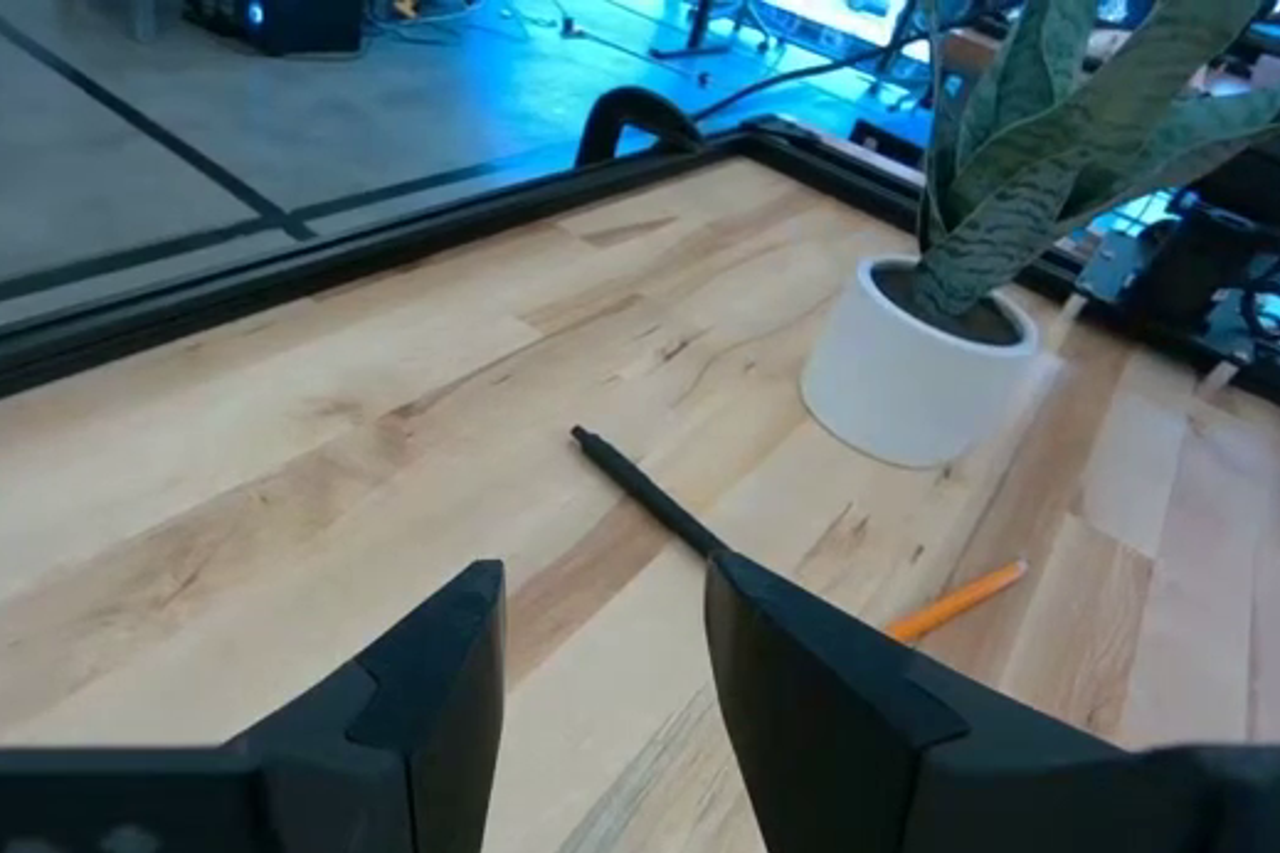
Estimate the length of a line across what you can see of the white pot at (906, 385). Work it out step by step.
Real span ≈ 9.7 cm
Opposite edges: (827, 321), (1006, 411)
Span in the image = √((1006 - 827)² + (411 - 321)²) = 200 px
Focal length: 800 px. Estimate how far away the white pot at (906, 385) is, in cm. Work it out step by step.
Depth = focal length × real span / span in the image = 800 × 9.7 / 200 = 38.8 cm
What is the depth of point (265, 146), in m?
2.633
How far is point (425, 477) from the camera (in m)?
0.339
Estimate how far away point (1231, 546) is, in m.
0.430
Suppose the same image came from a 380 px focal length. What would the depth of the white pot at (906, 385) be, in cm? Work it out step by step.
Depth = focal length × real span / span in the image = 380 × 9.7 / 200 = 18.4 cm
